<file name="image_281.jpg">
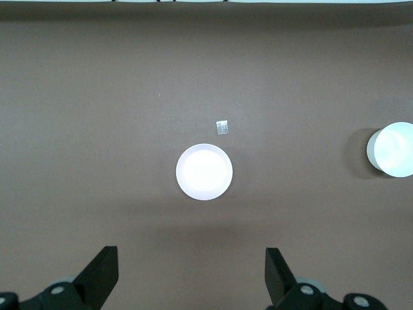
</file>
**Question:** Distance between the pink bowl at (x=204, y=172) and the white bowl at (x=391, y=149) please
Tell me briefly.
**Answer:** I'd say 42.8 centimetres.

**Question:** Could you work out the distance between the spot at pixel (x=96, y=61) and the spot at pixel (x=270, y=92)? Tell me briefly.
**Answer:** Looks like 39.8 centimetres.

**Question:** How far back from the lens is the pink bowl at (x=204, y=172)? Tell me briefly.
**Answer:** It's roughly 56.9 centimetres from the lens.

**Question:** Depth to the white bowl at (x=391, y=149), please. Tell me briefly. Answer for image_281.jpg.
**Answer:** It's about 56.2 centimetres away.

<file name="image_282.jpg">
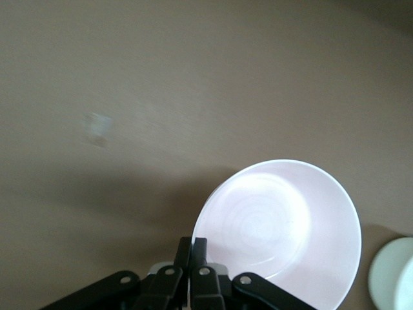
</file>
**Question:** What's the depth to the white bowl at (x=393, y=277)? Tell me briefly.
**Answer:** Maybe 25.7 centimetres.

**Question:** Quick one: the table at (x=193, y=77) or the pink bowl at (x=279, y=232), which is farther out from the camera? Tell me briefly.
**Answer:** Probably the table.

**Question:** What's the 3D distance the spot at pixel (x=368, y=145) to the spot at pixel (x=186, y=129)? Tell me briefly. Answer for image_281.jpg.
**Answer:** That's roughly 41.4 centimetres.

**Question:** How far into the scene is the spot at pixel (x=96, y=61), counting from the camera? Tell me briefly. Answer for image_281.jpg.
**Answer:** The camera is 55.6 centimetres from the spot at pixel (x=96, y=61).

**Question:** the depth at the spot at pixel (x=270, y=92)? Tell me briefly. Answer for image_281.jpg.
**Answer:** Roughly 56.7 centimetres.

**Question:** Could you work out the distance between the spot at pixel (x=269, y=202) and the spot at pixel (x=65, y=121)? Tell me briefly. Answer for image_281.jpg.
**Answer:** Best guess: 49.8 centimetres.

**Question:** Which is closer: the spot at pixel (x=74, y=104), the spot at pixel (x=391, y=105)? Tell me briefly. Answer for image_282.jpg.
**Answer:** The spot at pixel (x=74, y=104) is the nearer one.

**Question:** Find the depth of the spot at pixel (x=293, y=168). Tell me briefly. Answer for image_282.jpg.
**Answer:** Around 16.2 centimetres.

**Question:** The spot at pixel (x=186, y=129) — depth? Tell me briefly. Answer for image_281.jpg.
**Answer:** 56.7 centimetres or so.

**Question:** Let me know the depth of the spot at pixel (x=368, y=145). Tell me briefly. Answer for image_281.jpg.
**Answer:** I'd say 55.9 centimetres.

